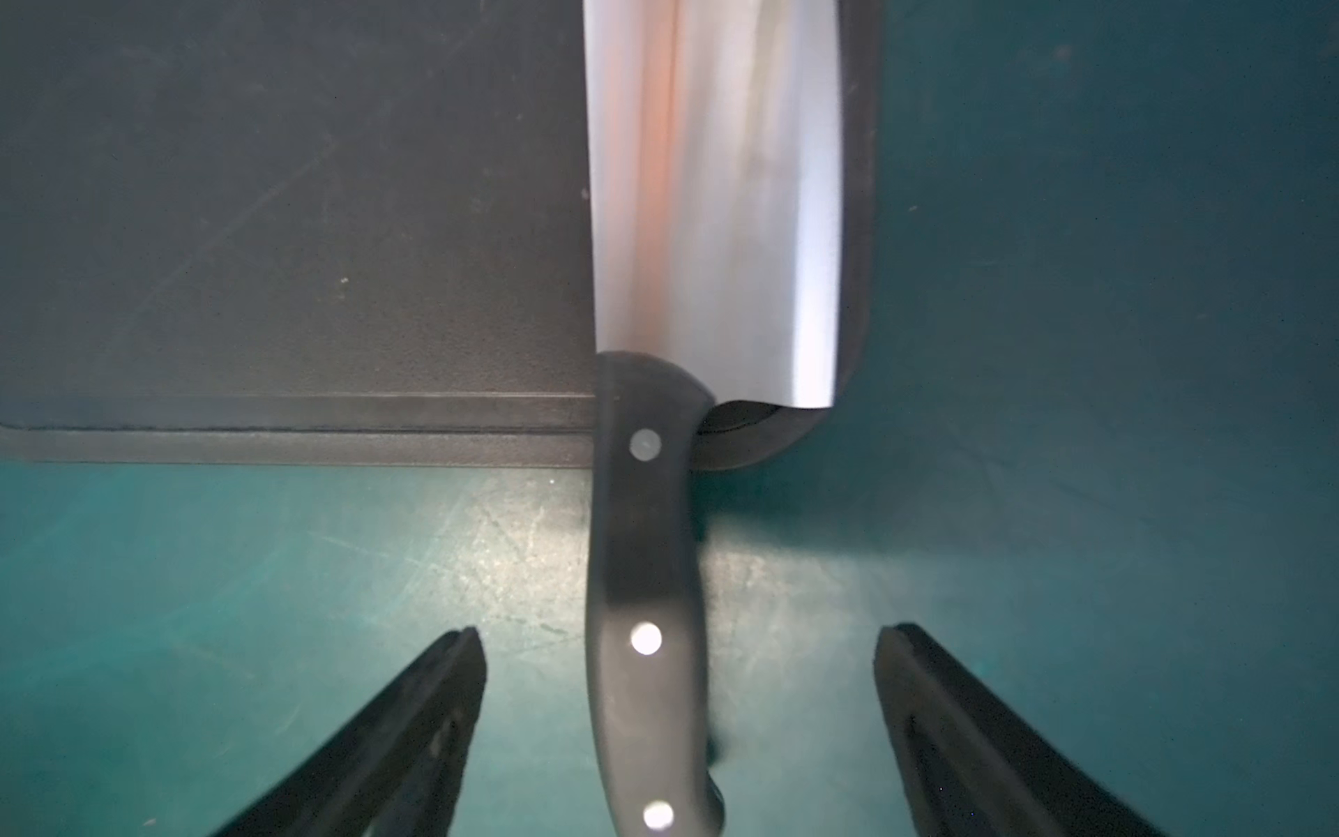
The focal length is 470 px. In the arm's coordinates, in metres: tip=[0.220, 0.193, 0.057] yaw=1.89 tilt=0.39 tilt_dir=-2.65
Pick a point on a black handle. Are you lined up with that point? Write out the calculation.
Black handle: pixel (644, 585)
Spot straight below the gripper: (693, 624)
Offset right in the image ≈ -0.013 m
Offset up in the image ≈ 0.009 m
Image right, in the arm's axes = (cos(yaw), sin(yaw)) = (cos(1.89), sin(1.89)) = (-0.314, 0.949)
Image up, in the arm's axes = (-sin(yaw), cos(yaw)) = (-0.949, -0.314)
Move = offset right · image right + offset up · image up = -0.013 · (-0.314, 0.949) + 0.009 · (-0.949, -0.314) = (-0.004, -0.015) m
New position = tip + move = (0.220, 0.193) + (-0.004, -0.015) = (0.216, 0.178) m
Distance to move = √((-0.004)² + (-0.015)²) = 0.016 m
Lined up (within 0.02 m)? 0.016 < 0.02, so yes
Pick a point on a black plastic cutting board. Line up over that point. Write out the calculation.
Black plastic cutting board: pixel (295, 210)
Spot straight below the gripper: (693, 624)
Offset right in the image ≈ -0.119 m
Offset up in the image ≈ 0.100 m
Image right, in the arm's axes = (cos(yaw), sin(yaw)) = (cos(1.89), sin(1.89)) = (-0.314, 0.949)
Image up, in the arm's axes = (-sin(yaw), cos(yaw)) = (-0.949, -0.314)
Move = offset right · image right + offset up · image up = -0.119 · (-0.314, 0.949) + 0.100 · (-0.949, -0.314) = (-0.058, -0.144) m
New position = tip + move = (0.220, 0.193) + (-0.058, -0.144) = (0.162, 0.049) m
Distance to move = √((-0.058)² + (-0.144)²) = 0.155 m
Lined up before moving (within 0.02 m)? 0.155 ≥ 0.02, so no
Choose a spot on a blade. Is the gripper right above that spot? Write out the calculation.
Blade: pixel (713, 82)
Spot straight below the gripper: (693, 624)
Offset right in the image ≈ 0.003 m
Offset up in the image ≈ 0.131 m
Image right, in the arm's axes = (cos(yaw), sin(yaw)) = (cos(1.89), sin(1.89)) = (-0.314, 0.949)
Image up, in the arm's axes = (-sin(yaw), cos(yaw)) = (-0.949, -0.314)
Move = offset right · image right + offset up · image up = 0.003 · (-0.314, 0.949) + 0.131 · (-0.949, -0.314) = (-0.125, -0.038) m
New position = tip + move = (0.220, 0.193) + (-0.125, -0.038) = (0.095, 0.155) m
Distance to move = √((-0.125)² + (-0.038)²) = 0.131 m
Lined up (within 0.02 m)? 0.131 ≥ 0.02, so no
